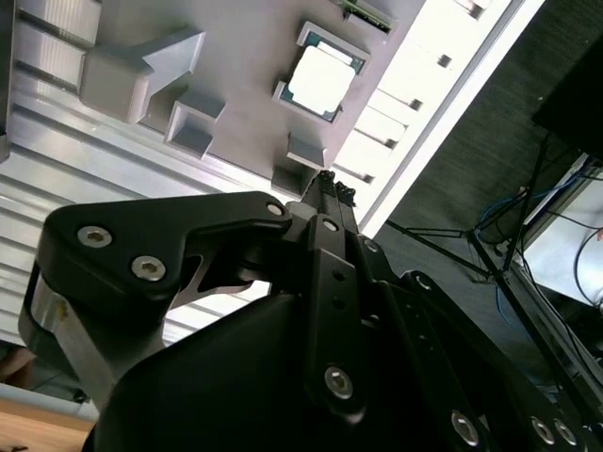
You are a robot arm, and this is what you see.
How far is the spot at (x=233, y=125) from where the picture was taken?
32.8 centimeters
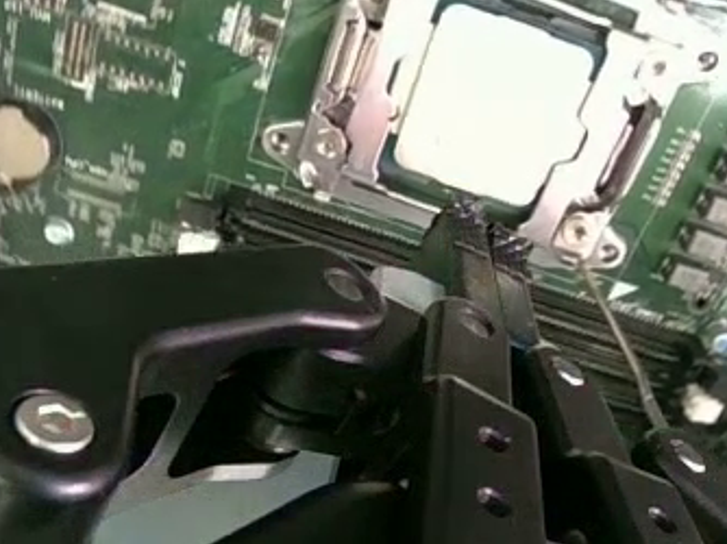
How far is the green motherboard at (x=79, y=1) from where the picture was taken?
21.8 centimeters
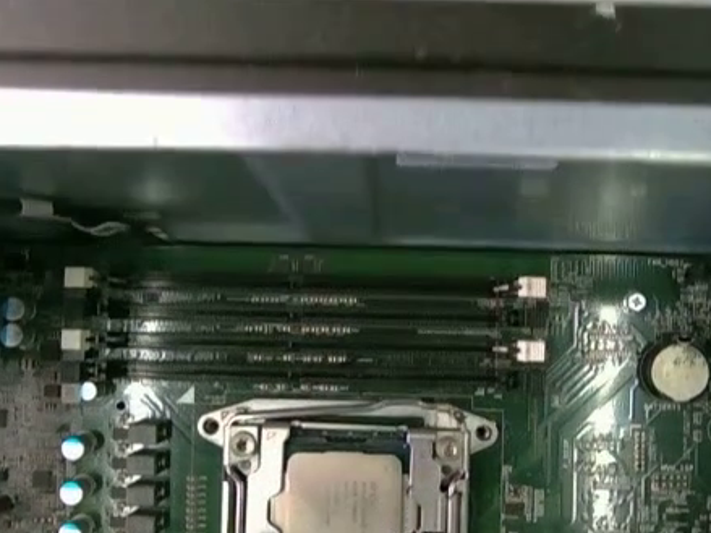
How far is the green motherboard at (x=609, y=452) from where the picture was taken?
21.5 centimeters
